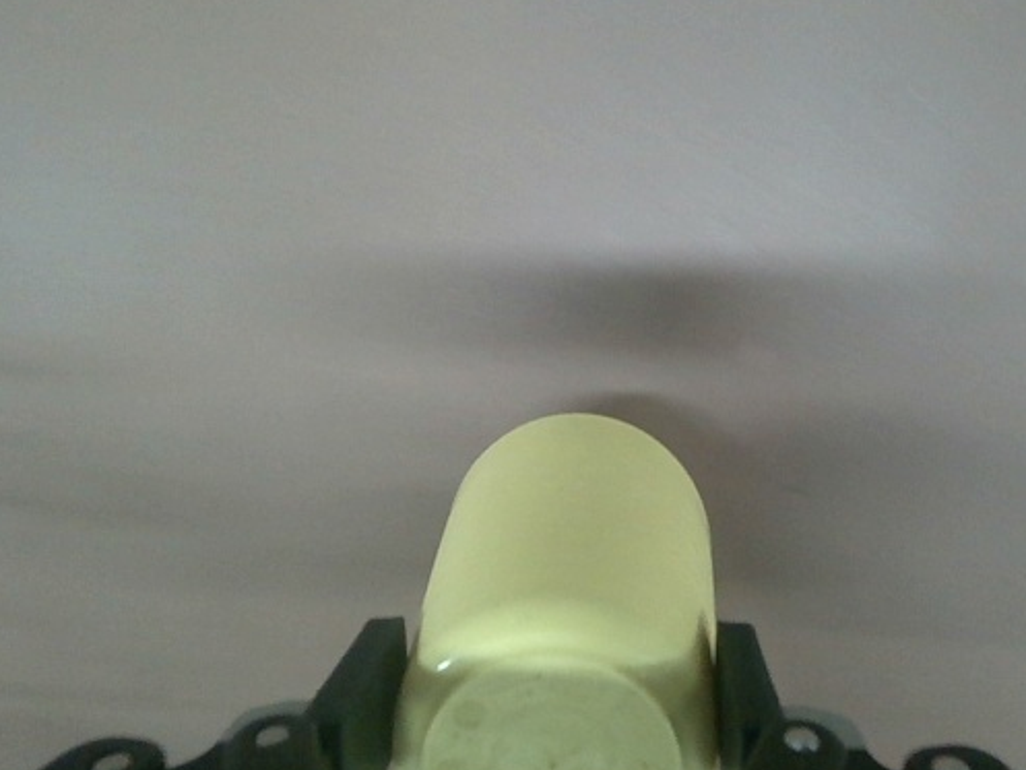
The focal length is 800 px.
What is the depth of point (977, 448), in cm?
26.7
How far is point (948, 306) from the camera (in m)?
0.262
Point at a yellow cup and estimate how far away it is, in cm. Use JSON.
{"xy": [556, 702], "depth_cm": 12.6}
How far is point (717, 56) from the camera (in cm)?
25.7
